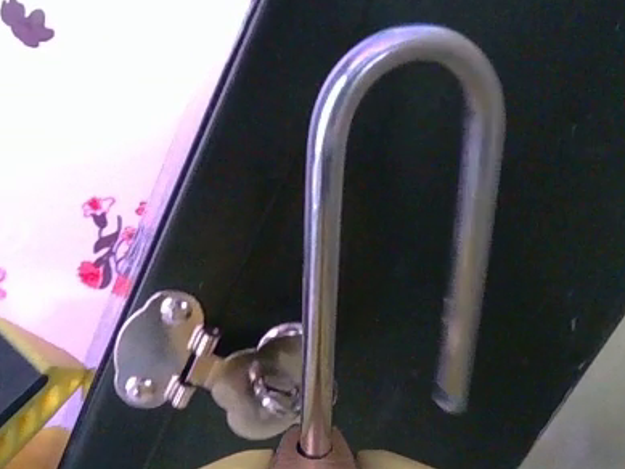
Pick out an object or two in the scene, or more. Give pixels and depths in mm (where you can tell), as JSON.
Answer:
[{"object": "tin box", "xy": [559, 48]}, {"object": "clasp", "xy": [196, 367], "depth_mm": 102}]

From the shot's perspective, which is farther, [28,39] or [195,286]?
[28,39]

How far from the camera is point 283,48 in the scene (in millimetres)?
87

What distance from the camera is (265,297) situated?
3.94 inches

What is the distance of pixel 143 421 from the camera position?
0.116 meters

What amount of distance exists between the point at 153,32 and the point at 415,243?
1.443ft

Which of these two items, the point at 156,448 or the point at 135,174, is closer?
the point at 156,448

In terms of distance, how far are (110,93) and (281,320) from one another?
1.506ft

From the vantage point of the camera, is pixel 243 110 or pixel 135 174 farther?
pixel 135 174

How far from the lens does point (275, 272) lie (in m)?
0.099

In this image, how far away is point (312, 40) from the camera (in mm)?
87

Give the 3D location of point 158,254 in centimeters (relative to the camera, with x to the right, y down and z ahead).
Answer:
(-2.3, 0.3, 9.5)

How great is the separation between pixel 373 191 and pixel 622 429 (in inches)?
2.38

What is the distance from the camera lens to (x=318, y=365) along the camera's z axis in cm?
8.4

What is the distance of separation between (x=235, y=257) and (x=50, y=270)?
21.89 inches

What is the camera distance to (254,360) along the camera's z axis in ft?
0.329

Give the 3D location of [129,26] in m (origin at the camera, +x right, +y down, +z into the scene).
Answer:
(-0.143, -0.162, 0.486)

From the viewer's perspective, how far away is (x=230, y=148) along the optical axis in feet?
0.305
